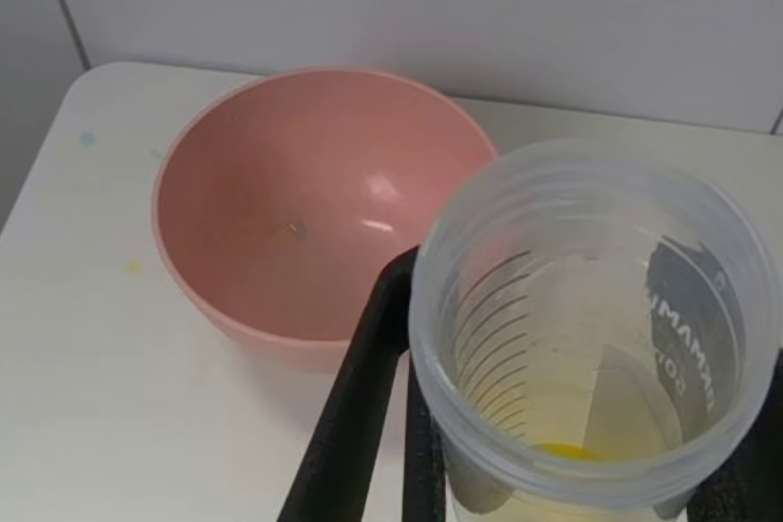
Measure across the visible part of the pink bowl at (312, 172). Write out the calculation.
Physical span ≈ 14.0 cm
Opposite edges: (207, 317), (391, 75)
Span in pixels = sqrt((391 - 207)^2 + (317 - 75)^2) = 304 px
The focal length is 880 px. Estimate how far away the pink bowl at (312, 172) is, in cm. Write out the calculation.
Depth = focal length * physical span / span in pixels = 880 * 14.0 / 304 = 40.5 cm
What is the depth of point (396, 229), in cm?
44.3
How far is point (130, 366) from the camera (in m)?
0.413
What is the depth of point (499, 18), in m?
0.455
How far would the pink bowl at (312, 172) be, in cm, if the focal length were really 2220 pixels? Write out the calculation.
Depth = focal length * physical span / span in pixels = 2220 * 14.0 / 304 = 102.2 cm
